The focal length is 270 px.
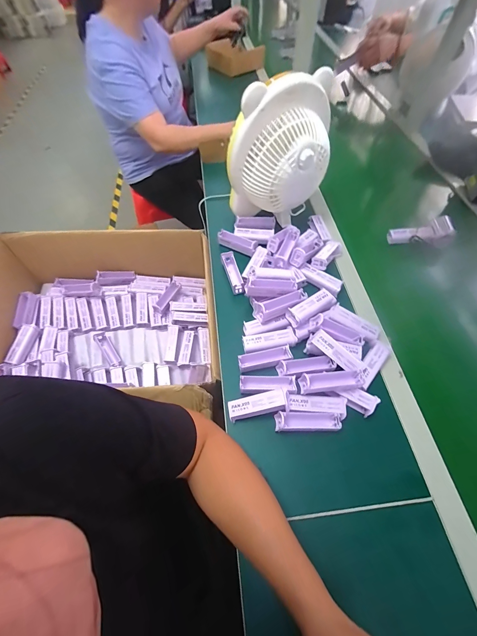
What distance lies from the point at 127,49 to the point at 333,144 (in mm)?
995

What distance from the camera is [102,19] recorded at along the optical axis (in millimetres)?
905

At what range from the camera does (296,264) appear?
24.62 inches

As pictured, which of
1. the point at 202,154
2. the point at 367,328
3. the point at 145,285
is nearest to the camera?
the point at 367,328

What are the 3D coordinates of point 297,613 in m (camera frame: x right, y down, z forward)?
(0.060, 0.298, 0.248)

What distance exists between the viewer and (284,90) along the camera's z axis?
54.0 cm

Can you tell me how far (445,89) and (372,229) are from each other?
19.87 inches

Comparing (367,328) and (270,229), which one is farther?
(270,229)

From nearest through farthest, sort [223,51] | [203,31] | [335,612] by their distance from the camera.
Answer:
1. [335,612]
2. [203,31]
3. [223,51]

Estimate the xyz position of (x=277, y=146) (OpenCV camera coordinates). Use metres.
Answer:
(0.080, -0.342, 0.580)

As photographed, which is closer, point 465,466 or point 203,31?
point 465,466

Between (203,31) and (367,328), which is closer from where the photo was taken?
(367,328)

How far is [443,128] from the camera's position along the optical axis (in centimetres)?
108.0

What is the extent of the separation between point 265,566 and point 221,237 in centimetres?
62.9

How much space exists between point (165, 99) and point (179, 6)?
120.0 centimetres

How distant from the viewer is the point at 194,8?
5.883 feet

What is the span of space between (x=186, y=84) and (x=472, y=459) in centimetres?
247.7

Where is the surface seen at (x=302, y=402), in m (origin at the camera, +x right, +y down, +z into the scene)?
(0.109, 0.146, 0.448)

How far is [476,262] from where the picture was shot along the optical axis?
985 millimetres

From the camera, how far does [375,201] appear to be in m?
1.34

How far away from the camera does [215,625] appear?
0.35 metres

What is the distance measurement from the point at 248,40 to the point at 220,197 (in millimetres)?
1511

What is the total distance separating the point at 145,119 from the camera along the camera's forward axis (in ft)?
3.06
